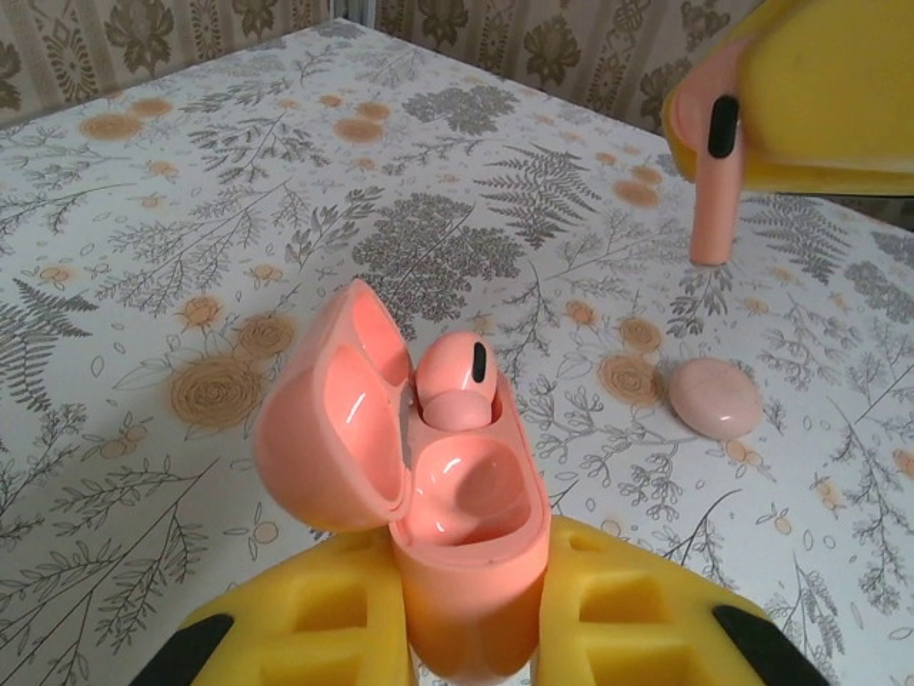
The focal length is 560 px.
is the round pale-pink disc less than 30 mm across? No.
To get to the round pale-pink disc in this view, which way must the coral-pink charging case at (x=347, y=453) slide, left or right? right
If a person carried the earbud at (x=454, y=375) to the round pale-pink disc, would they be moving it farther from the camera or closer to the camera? farther
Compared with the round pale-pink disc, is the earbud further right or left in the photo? left
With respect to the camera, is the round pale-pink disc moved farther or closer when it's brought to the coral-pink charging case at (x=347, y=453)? closer
